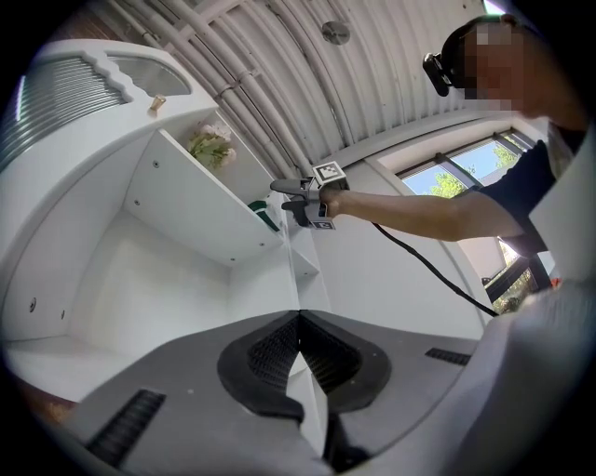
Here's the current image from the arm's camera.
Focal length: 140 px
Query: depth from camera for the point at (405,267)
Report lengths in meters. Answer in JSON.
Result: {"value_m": 0.745}
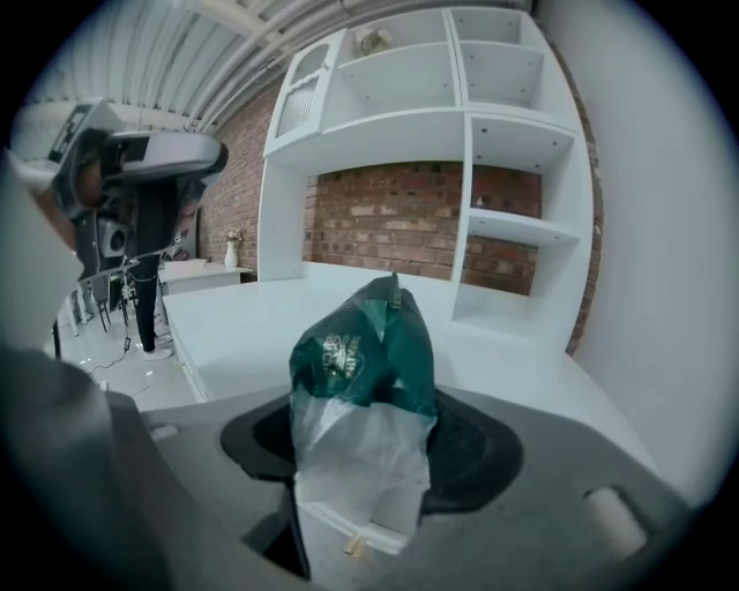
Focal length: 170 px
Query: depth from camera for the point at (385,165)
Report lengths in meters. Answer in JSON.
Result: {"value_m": 0.668}
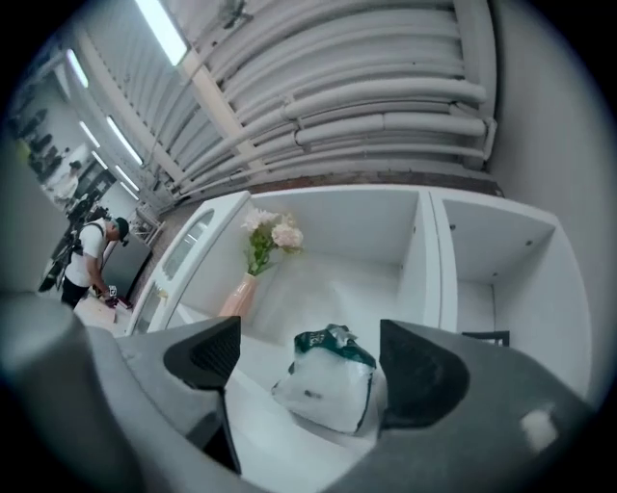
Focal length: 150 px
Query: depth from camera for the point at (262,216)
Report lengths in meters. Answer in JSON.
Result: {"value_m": 0.305}
